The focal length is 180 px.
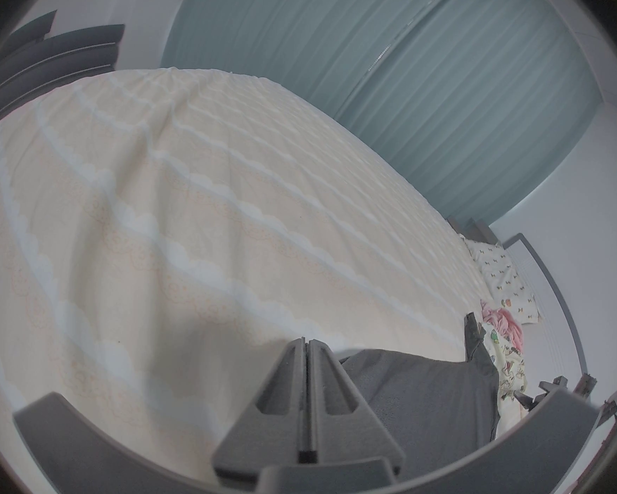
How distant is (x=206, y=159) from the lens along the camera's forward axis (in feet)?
0.586

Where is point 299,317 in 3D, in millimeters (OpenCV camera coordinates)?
(-7, 54, 136)

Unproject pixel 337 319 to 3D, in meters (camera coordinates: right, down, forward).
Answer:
(0.026, 0.064, 0.154)

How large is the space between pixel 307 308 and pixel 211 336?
7.7 centimetres

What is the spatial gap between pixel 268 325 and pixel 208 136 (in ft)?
0.815

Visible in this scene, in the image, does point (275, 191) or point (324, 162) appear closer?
point (275, 191)

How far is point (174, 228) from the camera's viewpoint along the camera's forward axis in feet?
0.383

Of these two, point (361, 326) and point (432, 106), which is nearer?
point (361, 326)

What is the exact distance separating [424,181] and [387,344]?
59.85 inches

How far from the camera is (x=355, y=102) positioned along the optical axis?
1033 mm

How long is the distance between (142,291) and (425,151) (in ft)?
5.232

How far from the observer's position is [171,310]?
0.088m

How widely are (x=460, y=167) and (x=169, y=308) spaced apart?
1755mm

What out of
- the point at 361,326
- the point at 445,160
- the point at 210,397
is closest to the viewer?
the point at 210,397

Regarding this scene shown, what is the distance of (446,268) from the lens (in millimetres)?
444

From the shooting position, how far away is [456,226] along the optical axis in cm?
135.2

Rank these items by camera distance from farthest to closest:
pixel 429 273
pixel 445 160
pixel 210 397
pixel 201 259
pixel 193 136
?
1. pixel 445 160
2. pixel 429 273
3. pixel 193 136
4. pixel 201 259
5. pixel 210 397

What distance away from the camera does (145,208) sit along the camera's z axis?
0.353 feet

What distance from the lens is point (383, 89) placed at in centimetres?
92.9

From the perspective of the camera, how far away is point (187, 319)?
0.300 ft

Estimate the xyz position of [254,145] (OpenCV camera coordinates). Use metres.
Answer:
(-0.082, -0.154, 0.250)

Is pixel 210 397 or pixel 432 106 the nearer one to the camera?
pixel 210 397

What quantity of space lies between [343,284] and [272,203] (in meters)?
0.114
